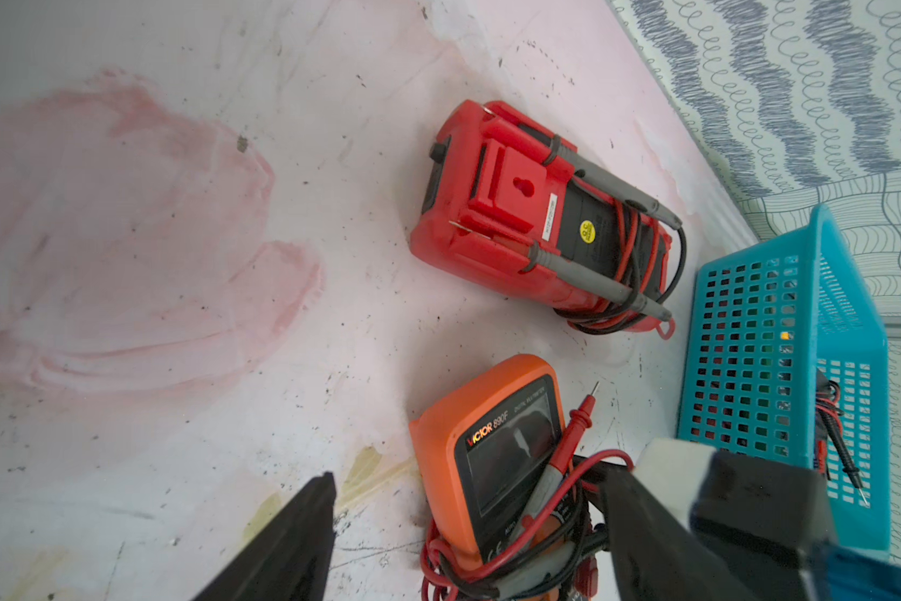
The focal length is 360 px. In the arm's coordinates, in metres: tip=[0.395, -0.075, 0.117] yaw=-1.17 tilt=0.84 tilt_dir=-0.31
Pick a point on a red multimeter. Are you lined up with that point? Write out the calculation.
Red multimeter: pixel (521, 227)
Where the gripper would land, going straight down: (349, 425)
Error right in the image ≈ 0.066 m
Error up in the image ≈ 0.092 m
Image right, in the arm's axes = (cos(yaw), sin(yaw)) = (cos(-1.17), sin(-1.17)) = (0.390, -0.921)
Image up, in the arm's axes = (-sin(yaw), cos(yaw)) = (0.921, 0.390)
Move = error right × image right + error up × image up = 0.066 × (0.390, -0.921) + 0.092 × (0.921, 0.390) = (0.110, -0.025) m
New position = tip + move = (0.395, -0.075) + (0.110, -0.025) = (0.505, -0.100) m
Distance to move = √(0.110² + (-0.025)²) = 0.113 m
Lined up (within 0.02 m)? 0.113 ≥ 0.02, so no
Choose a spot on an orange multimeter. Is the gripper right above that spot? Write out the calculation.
Orange multimeter: pixel (454, 424)
Where the gripper would land, going straight down: (349, 425)
Error right in the image ≈ 0.031 m
Error up in the image ≈ 0.004 m
Image right, in the arm's axes = (cos(yaw), sin(yaw)) = (cos(-1.17), sin(-1.17)) = (0.390, -0.921)
Image up, in the arm's axes = (-sin(yaw), cos(yaw)) = (0.921, 0.390)
Move = error right × image right + error up × image up = 0.031 × (0.390, -0.921) + 0.004 × (0.921, 0.390) = (0.016, -0.027) m
New position = tip + move = (0.395, -0.075) + (0.016, -0.027) = (0.411, -0.102) m
Distance to move = √(0.016² + (-0.027)²) = 0.031 m
Lined up (within 0.02 m)? 0.031 ≥ 0.02, so no
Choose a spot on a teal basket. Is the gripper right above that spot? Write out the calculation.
Teal basket: pixel (756, 356)
Where the gripper would land, going straight down: (349, 425)
Error right in the image ≈ 0.326 m
Error up in the image ≈ 0.025 m
Image right, in the arm's axes = (cos(yaw), sin(yaw)) = (cos(-1.17), sin(-1.17)) = (0.390, -0.921)
Image up, in the arm's axes = (-sin(yaw), cos(yaw)) = (0.921, 0.390)
Move = error right × image right + error up × image up = 0.326 × (0.390, -0.921) + 0.025 × (0.921, 0.390) = (0.150, -0.290) m
New position = tip + move = (0.395, -0.075) + (0.150, -0.290) = (0.545, -0.365) m
Distance to move = √(0.150² + (-0.290)²) = 0.326 m
Lined up (within 0.02 m)? 0.326 ≥ 0.02, so no
